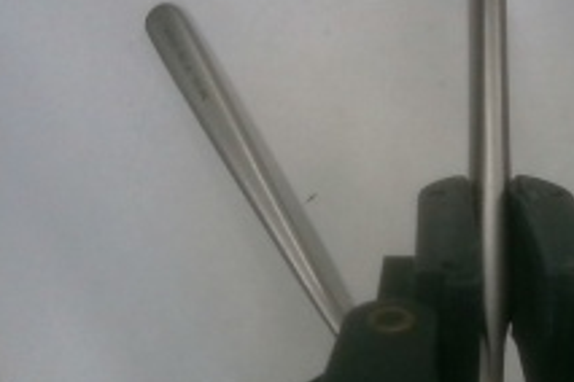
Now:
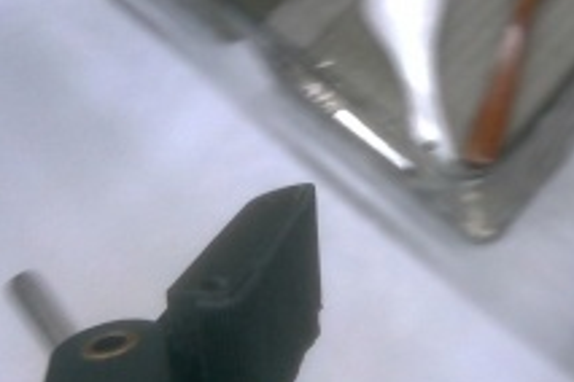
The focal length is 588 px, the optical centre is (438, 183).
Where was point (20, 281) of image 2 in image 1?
[166, 19]
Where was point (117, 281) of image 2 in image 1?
[312, 49]
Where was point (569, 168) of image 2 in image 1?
out of view
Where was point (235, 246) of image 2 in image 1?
on the gripper
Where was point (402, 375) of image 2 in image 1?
out of view
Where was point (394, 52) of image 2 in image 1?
out of view
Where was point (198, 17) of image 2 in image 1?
out of view
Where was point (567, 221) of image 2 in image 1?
out of view
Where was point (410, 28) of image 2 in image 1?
out of view
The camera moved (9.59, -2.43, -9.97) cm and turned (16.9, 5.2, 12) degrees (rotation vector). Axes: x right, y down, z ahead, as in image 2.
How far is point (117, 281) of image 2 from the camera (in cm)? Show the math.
Same point in image 1: (312, 49)
Lens distortion: small
With the camera's turn undone = (312, 49) rotated by (-16.9, -5.2, -12) degrees = (250, 257)
Parallax in x = 250 − 117 = 133 px
Pixels from centre = 250 − 438 = -188 px
Depth = (focal length × move right − pixels from centre × move ahead) ÷ parallax = (588 × 9.59 − (-188) × (-9.97)) ÷ 133 = (5638.92 − 1874.36) ÷ 133 = 3764.56 ÷ 133 = 28.3 cm
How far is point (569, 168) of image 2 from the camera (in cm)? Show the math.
Same point in image 1: out of view, so can't triangulate
Estimated depth ≈ 27.4 cm
